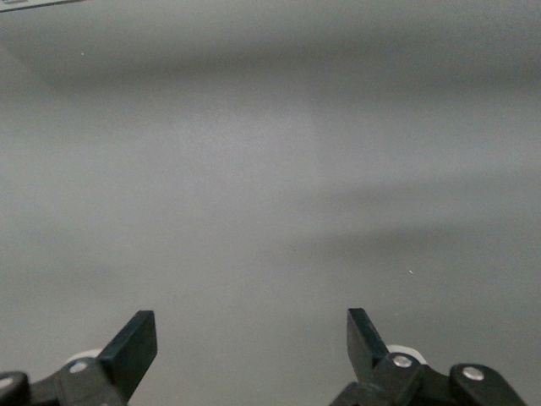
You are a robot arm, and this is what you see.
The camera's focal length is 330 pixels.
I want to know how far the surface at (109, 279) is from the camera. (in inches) 22.9 inches
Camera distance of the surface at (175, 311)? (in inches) 22.9 inches
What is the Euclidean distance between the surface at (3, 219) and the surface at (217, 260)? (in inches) 15.4 inches
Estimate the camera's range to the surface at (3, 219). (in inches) 22.7 inches
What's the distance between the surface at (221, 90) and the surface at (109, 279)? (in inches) 15.0 inches
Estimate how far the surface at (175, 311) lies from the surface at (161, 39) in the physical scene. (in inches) 17.7 inches
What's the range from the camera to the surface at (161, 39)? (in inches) 19.6 inches
